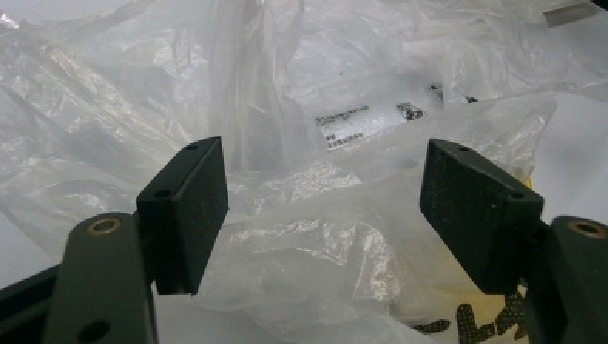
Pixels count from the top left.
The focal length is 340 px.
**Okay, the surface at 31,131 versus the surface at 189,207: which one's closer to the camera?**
The surface at 189,207.

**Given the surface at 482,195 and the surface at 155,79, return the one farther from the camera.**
The surface at 155,79.

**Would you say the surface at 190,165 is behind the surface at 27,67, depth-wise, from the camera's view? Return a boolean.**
False

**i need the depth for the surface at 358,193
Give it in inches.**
7.6 in.

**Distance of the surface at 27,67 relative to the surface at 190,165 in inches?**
7.6 in.

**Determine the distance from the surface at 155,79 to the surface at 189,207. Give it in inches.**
6.8 in.

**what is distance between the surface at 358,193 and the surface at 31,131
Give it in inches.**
7.2 in.

